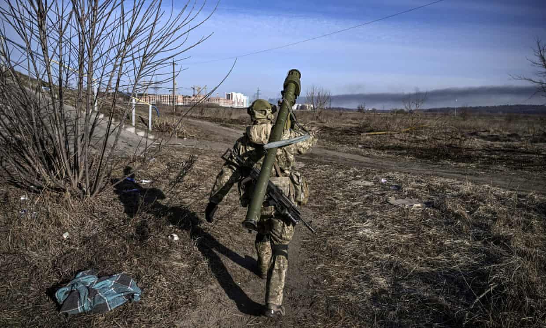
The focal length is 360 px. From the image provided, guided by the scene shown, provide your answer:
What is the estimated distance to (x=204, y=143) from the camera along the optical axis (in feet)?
44.1

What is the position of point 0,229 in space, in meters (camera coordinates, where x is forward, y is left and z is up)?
(3.80, 2.91, -0.70)

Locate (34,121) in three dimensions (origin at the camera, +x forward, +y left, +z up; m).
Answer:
(4.21, 2.83, 0.50)

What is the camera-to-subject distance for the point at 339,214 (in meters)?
6.32

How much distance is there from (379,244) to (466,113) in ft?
121

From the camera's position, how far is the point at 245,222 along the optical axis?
269 cm

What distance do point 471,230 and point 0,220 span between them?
6071 mm

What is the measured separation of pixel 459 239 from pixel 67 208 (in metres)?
5.18

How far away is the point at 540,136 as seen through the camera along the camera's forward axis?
18.7m

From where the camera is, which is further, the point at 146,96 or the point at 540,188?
the point at 540,188

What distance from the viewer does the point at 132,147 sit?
9258 mm

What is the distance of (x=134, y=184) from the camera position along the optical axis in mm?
6371

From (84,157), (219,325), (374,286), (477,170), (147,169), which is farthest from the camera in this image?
(477,170)

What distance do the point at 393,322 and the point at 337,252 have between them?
1607 millimetres

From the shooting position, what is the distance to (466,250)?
15.0ft

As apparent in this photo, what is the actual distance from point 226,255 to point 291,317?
1.41 m

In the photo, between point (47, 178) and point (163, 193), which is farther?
point (163, 193)

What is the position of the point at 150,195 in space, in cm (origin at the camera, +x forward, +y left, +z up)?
(598, 206, -54)

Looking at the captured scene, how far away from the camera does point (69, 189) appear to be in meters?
4.61

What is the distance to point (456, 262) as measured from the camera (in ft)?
14.2

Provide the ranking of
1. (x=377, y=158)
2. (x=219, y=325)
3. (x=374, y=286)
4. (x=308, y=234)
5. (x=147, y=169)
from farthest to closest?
(x=377, y=158) > (x=147, y=169) > (x=308, y=234) > (x=374, y=286) > (x=219, y=325)

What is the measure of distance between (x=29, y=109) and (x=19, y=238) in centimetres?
164
